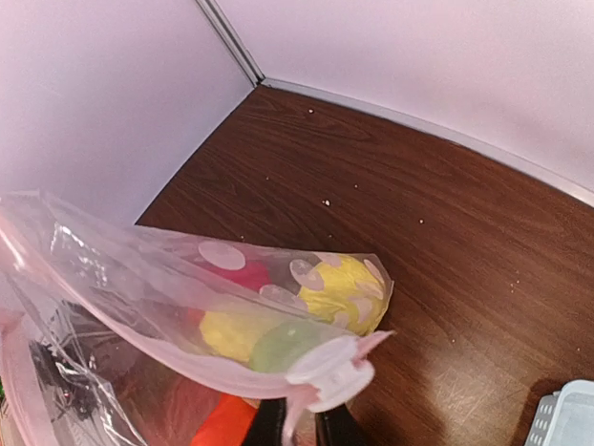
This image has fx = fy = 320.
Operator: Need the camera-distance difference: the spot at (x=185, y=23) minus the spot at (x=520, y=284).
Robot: ~0.276 meters
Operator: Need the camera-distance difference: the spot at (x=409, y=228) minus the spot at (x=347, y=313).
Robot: ~0.109 meters
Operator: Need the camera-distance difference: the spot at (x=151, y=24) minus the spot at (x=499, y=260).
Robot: ~0.202 meters
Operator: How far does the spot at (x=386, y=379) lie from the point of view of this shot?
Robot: ~0.318 meters
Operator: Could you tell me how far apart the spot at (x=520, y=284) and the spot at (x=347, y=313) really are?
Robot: ~0.208 meters
